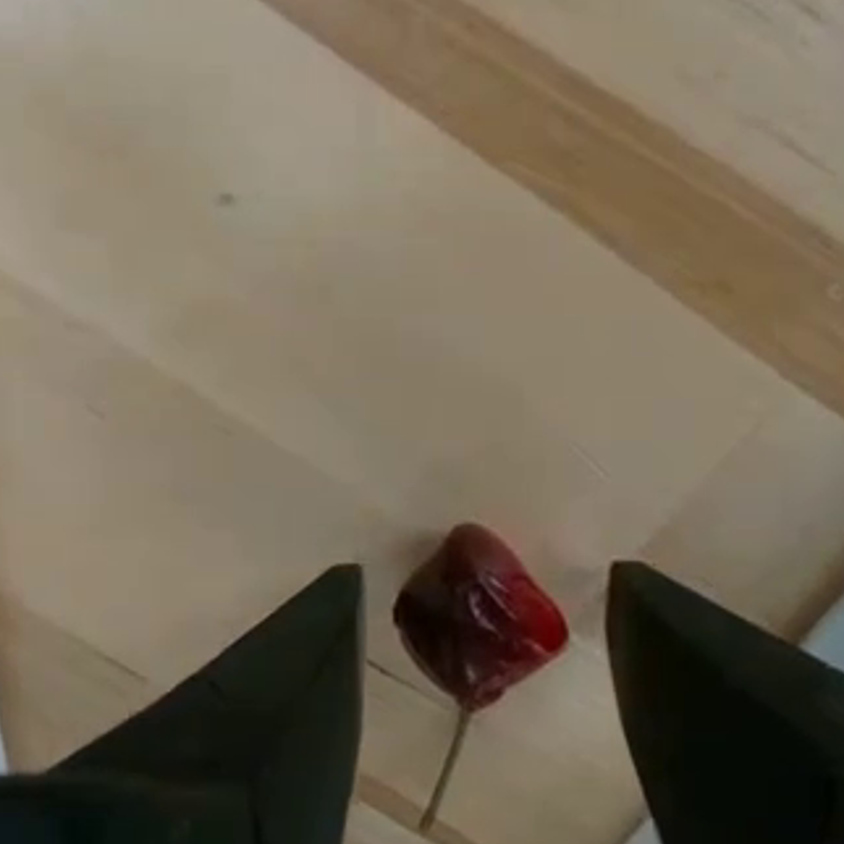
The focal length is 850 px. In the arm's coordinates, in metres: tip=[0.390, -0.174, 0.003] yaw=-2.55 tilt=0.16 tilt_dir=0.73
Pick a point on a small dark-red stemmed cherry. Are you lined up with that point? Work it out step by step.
Small dark-red stemmed cherry: pixel (478, 619)
Where the gripper would land: (500, 596)
Error right in the image ~ -0.002 m
Error up in the image ~ 0.003 m
Image right, in the arm's axes = (cos(yaw), sin(yaw)) = (cos(-2.55), sin(-2.55)) = (-0.830, -0.558)
Image up, in the arm's axes = (-sin(yaw), cos(yaw)) = (0.558, -0.830)
Move = error right * image right + error up * image up = -0.002 * (-0.830, -0.558) + 0.003 * (0.558, -0.830) = (0.003, -0.001) m
New position = tip + move = (0.390, -0.174) + (0.003, -0.001) = (0.393, -0.175) m
Distance to move = sqrt(0.003**2 + (-0.001)**2) = 0.003 m
Lined up (within 0.02 m)? 0.003 < 0.02, so yes
